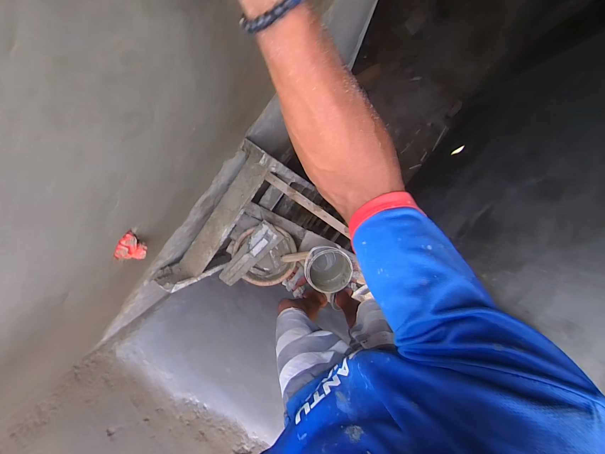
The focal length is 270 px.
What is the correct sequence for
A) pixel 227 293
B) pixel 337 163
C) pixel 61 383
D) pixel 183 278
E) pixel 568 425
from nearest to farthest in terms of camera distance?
pixel 568 425, pixel 337 163, pixel 61 383, pixel 183 278, pixel 227 293

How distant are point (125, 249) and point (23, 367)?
9.33 inches

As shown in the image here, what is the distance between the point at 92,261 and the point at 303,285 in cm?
92.0

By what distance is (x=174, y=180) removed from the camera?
535 millimetres

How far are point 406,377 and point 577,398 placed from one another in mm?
102

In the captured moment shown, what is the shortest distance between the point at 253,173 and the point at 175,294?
2.335 feet

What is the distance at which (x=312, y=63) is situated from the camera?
193mm

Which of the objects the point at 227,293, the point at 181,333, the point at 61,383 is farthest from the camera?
the point at 227,293

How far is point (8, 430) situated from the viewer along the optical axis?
1.744 feet

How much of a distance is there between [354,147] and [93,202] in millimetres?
343

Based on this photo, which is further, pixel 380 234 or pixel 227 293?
pixel 227 293

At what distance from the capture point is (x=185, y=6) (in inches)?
11.13

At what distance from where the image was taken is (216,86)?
0.437 metres

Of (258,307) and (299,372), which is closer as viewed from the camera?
(299,372)

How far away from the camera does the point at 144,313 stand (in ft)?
3.294

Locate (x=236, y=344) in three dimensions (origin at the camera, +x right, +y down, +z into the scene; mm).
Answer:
(-290, 516, 1199)

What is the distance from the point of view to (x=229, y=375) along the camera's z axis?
1036 mm

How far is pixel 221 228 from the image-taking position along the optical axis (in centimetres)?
91.0

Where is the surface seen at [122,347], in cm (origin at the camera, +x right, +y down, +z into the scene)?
(-55.4, 36.9, 83.8)

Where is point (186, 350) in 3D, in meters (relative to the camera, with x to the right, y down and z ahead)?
(-0.418, 0.446, 0.984)

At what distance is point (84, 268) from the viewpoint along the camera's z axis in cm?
44.6

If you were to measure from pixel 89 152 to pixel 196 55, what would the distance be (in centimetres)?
17.8

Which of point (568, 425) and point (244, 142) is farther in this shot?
point (244, 142)
